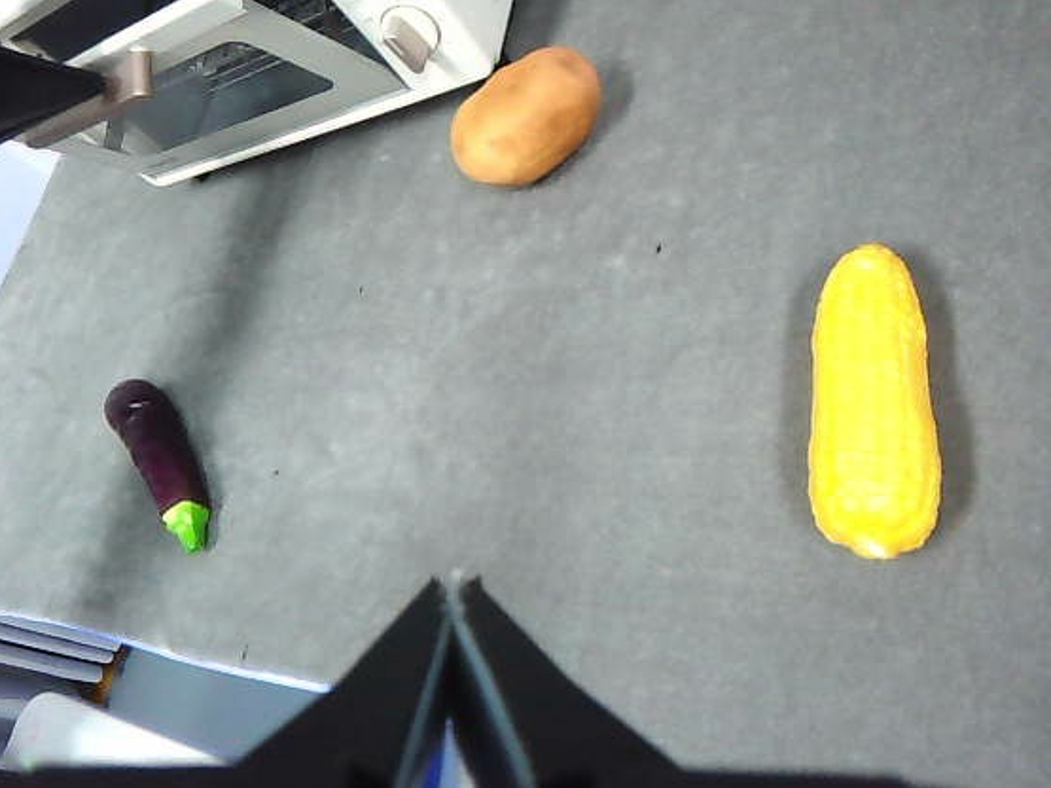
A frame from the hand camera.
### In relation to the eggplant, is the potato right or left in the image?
right

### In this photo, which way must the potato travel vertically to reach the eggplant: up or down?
down

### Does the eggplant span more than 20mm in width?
yes

